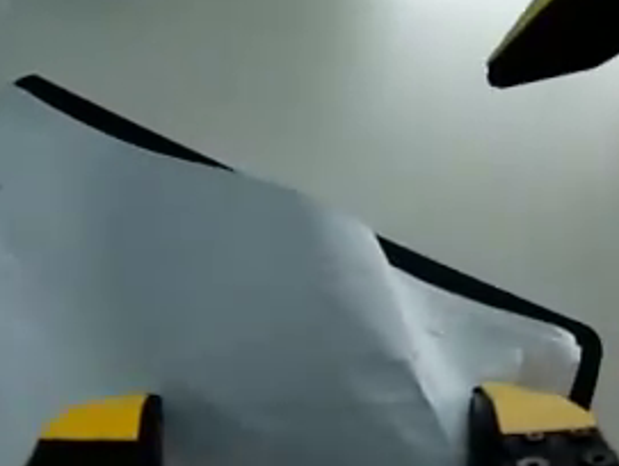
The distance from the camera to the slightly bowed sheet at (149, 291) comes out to 5.8 inches.
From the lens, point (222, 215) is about 6.6 inches away.
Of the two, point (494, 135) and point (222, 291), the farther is point (494, 135).
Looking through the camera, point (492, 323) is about 5.5 inches away.
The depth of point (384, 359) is 5.1 inches.
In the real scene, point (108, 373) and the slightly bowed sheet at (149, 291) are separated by 1.2 inches, point to point.
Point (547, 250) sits 6.6 inches from the camera.
